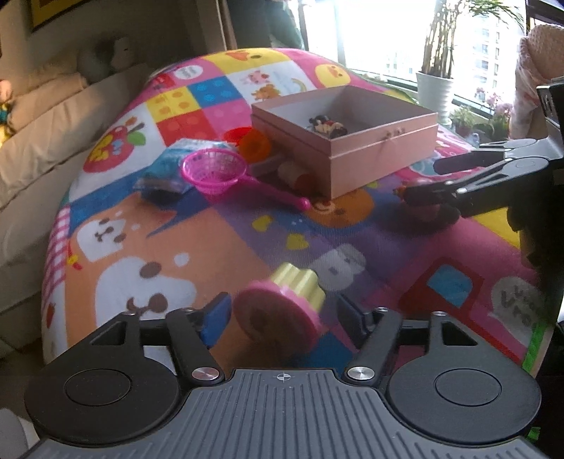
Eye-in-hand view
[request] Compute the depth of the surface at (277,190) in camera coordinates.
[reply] about 27.7 cm
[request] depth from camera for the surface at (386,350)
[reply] about 6.9 cm
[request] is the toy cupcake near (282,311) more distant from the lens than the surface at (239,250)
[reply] no
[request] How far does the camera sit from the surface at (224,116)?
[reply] about 47.9 cm
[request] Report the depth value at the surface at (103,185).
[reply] about 35.6 cm
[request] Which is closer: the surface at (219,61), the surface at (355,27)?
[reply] the surface at (219,61)
